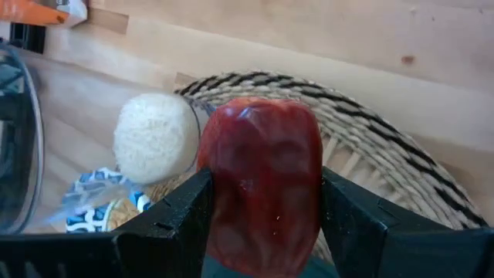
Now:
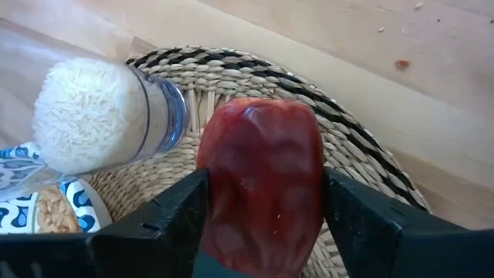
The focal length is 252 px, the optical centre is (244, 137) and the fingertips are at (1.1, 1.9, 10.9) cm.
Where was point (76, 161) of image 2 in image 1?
[150, 172]
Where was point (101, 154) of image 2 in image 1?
[168, 165]
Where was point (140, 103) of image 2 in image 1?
[191, 121]
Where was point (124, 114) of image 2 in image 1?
[182, 131]
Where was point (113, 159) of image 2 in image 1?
[177, 168]
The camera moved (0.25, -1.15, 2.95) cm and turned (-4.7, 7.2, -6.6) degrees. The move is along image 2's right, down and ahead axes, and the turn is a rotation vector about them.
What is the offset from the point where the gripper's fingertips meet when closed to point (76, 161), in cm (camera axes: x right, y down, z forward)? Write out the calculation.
Same point in image 1: (150, 172)
Lens distortion: small
Corrected for the turn = (150, 172) rotated by (4.7, -7.2, 6.6) degrees = (110, 139)
Disparity in x = 110 − 76 = 34 px
Pixels from centre = 110 − 244 = -134 px
Depth = (focal length × move right − pixels from centre × move ahead) ÷ disparity = (252 × 0.25 − (-134) × 2.95) ÷ 34 = (63 − (-395.3)) ÷ 34 = 458.3 ÷ 34 = 13.5 cm
Right of the camera = (x − centre x) × depth ÷ focal length = (76 − 244) × 13.5 ÷ 252 = -9.0 cm
Down from the camera = (y − centre y) × depth ÷ focal length = (161 − 137) × 13.5 ÷ 252 = 1.3 cm
From the fingertips = (right, down, depth) − fingertips = (-9.0, 1.3, 13.5) − (1.1, 1.9, 10.9) = (-10.1, -0.6, 2.6) cm
If I closed now, would that point be between the fingertips? no
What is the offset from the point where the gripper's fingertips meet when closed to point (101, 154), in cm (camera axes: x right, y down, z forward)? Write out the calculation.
Same point in image 1: (168, 165)
Lens distortion: small
Corrected for the turn = (168, 165) rotated by (4.7, -7.2, 6.6) degrees = (131, 134)
Disparity in x = 131 − 101 = 30 px
Pixels from centre = 131 − 244 = -113 px
Depth = (focal length × move right − pixels from centre × move ahead) ÷ disparity = (252 × 0.25 − (-113) × 2.95) ÷ 30 = (63 − (-333.35)) ÷ 30 = 396.35 ÷ 30 = 13.2 cm
Right of the camera = (x − centre x) × depth ÷ focal length = (101 − 244) × 13.2 ÷ 252 = -7.5 cm
Down from the camera = (y − centre y) × depth ÷ focal length = (154 − 137) × 13.2 ÷ 252 = 0.9 cm
From the fingertips = (right, down, depth) − fingertips = (-7.5, 0.9, 13.2) − (1.1, 1.9, 10.9) = (-8.6, -1.0, 2.3) cm
If I closed now, would that point be between the fingertips? no
